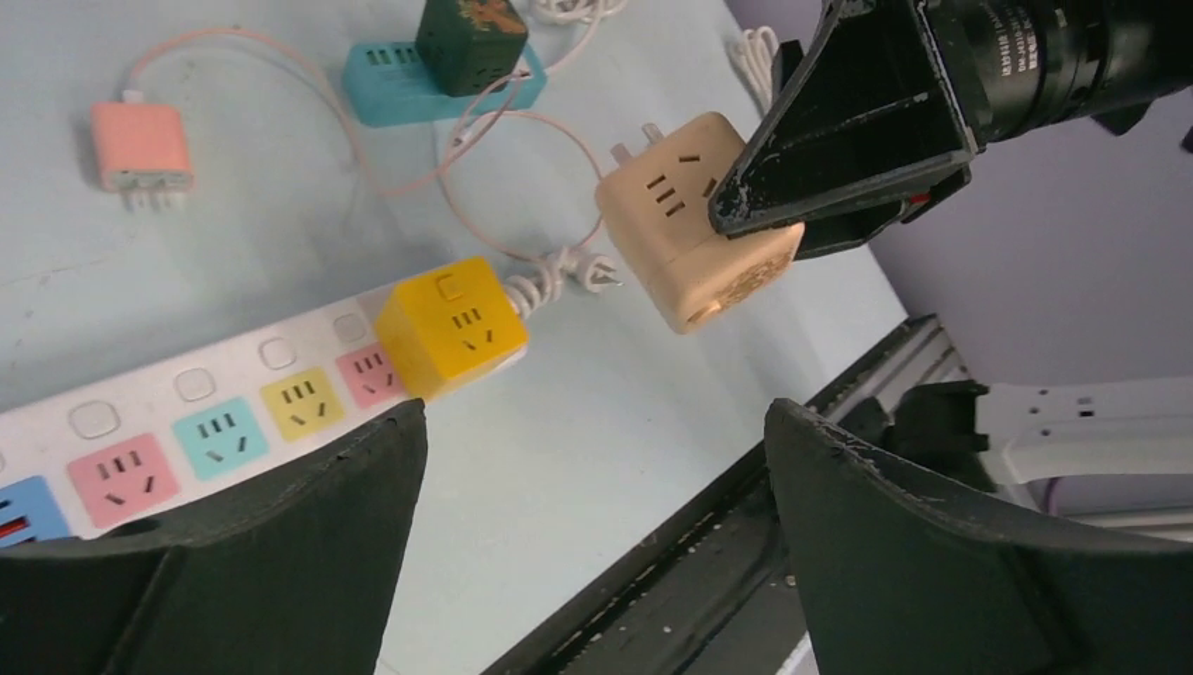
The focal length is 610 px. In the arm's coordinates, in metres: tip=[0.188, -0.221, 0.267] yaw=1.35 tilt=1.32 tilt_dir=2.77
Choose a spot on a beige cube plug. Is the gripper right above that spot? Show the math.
Beige cube plug: at (698, 267)
Going straight down, the gripper lands at: (373, 524)
Error right in the picture: about 0.047 m
Error up in the picture: about 0.061 m
Picture right, in the arm's axes = (cos(yaw), sin(yaw)) = (cos(1.35), sin(1.35)) = (0.219, 0.976)
Picture up, in the arm's axes = (-sin(yaw), cos(yaw)) = (-0.976, 0.219)
Move = error right * picture right + error up * picture up = 0.047 * (0.219, 0.976) + 0.061 * (-0.976, 0.219) = (-0.049, 0.059) m
Target = tip + move = (0.188, -0.221) + (-0.049, 0.059) = (0.139, -0.162) m
Distance to move = sqrt((-0.049)^2 + 0.059^2) = 0.077 m
Lined up (within 0.02 m)? 0.077 >= 0.02, so no
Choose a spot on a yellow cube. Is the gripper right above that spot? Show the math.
Yellow cube: at (453, 333)
Going straight down, the gripper lands at: (373, 524)
Error right in the picture: about 0.011 m
Error up in the picture: about 0.092 m
Picture right, in the arm's axes = (cos(yaw), sin(yaw)) = (cos(1.35), sin(1.35)) = (0.219, 0.976)
Picture up, in the arm's axes = (-sin(yaw), cos(yaw)) = (-0.976, 0.219)
Move = error right * picture right + error up * picture up = 0.011 * (0.219, 0.976) + 0.092 * (-0.976, 0.219) = (-0.087, 0.031) m
Target = tip + move = (0.188, -0.221) + (-0.087, 0.031) = (0.101, -0.190) m
Distance to move = sqrt((-0.087)^2 + 0.031^2) = 0.092 m
Lined up (within 0.02 m)? 0.092 >= 0.02, so no
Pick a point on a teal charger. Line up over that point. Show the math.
Teal charger: at (391, 90)
Going straight down, the gripper lands at: (373, 524)
Error right in the picture: about -0.037 m (measured parallel to the ground, though from here the point appears right of the landing spot)
Error up in the picture: about 0.291 m
Picture right, in the arm's axes = (cos(yaw), sin(yaw)) = (cos(1.35), sin(1.35)) = (0.219, 0.976)
Picture up, in the arm's axes = (-sin(yaw), cos(yaw)) = (-0.976, 0.219)
Move = error right * picture right + error up * picture up = -0.037 * (0.219, 0.976) + 0.291 * (-0.976, 0.219) = (-0.292, 0.028) m
Target = tip + move = (0.188, -0.221) + (-0.292, 0.028) = (-0.104, -0.193) m
Distance to move = sqrt((-0.292)^2 + 0.028^2) = 0.293 m
Lined up to begin with (within 0.02 m)? 0.293 >= 0.02, so no
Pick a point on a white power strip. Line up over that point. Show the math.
White power strip: at (121, 449)
Going straight down, the gripper lands at: (373, 524)
Error right in the picture: about -0.125 m
Error up in the picture: about 0.024 m
Picture right, in the arm's axes = (cos(yaw), sin(yaw)) = (cos(1.35), sin(1.35)) = (0.219, 0.976)
Picture up, in the arm's axes = (-sin(yaw), cos(yaw)) = (-0.976, 0.219)
Move = error right * picture right + error up * picture up = -0.125 * (0.219, 0.976) + 0.024 * (-0.976, 0.219) = (-0.051, -0.117) m
Target = tip + move = (0.188, -0.221) + (-0.051, -0.117) = (0.137, -0.338) m
Distance to move = sqrt((-0.051)^2 + (-0.117)^2) = 0.128 m
Lined up to begin with (within 0.02 m)? 0.128 >= 0.02, so no
